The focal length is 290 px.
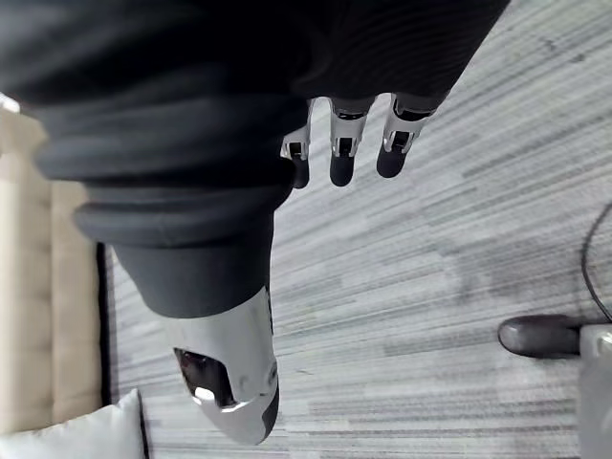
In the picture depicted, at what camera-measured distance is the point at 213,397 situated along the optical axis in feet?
0.231

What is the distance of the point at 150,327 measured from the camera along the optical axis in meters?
1.086

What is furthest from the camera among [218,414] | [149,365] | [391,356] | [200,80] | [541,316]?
[149,365]

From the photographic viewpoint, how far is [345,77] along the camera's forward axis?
0.207 feet

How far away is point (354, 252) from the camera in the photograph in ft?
2.198

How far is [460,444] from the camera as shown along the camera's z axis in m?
0.524

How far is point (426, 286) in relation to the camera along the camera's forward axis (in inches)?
22.80

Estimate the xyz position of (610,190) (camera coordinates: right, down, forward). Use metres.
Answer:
(0.504, -0.081, 0.455)

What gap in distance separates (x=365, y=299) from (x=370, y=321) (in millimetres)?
48

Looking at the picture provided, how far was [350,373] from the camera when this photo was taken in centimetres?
64.4

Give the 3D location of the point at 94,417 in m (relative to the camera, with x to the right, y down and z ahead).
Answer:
(-0.738, 0.638, 1.033)

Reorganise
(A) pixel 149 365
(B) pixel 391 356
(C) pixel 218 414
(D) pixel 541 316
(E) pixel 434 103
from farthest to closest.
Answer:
(A) pixel 149 365
(B) pixel 391 356
(D) pixel 541 316
(E) pixel 434 103
(C) pixel 218 414

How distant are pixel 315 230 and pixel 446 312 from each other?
1.127 ft

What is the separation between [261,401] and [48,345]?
138.1cm

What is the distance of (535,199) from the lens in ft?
1.661

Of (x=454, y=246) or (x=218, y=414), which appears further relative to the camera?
(x=454, y=246)

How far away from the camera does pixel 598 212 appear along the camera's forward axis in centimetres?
46.1

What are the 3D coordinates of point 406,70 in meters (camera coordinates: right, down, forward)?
(0.025, -0.039, 0.065)

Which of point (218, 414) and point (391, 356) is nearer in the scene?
point (218, 414)

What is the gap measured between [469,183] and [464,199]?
34mm

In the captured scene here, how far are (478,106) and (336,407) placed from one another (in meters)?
0.706

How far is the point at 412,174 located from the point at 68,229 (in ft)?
4.693

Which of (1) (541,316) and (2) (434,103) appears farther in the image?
(1) (541,316)
